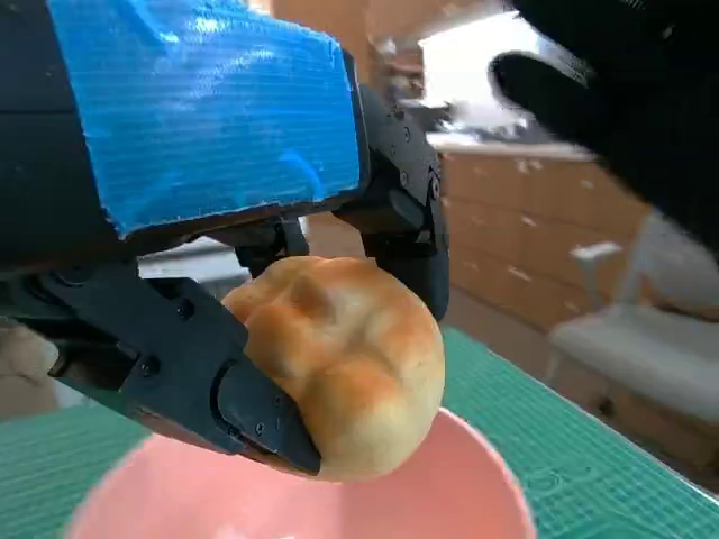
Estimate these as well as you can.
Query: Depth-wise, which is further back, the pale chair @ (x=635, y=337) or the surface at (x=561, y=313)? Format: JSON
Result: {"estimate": "surface at (x=561, y=313)"}
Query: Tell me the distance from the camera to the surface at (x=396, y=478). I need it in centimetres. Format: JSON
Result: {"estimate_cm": 27}
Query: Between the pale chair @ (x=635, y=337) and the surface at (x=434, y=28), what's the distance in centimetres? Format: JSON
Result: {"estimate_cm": 228}
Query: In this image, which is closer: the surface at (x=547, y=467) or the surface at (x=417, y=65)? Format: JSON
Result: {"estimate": "surface at (x=547, y=467)"}
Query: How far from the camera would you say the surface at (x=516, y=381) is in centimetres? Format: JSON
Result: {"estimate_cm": 45}
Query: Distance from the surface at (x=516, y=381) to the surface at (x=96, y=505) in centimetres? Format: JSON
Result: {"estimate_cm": 38}
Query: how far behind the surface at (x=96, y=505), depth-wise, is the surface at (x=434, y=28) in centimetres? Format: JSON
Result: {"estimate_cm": 248}
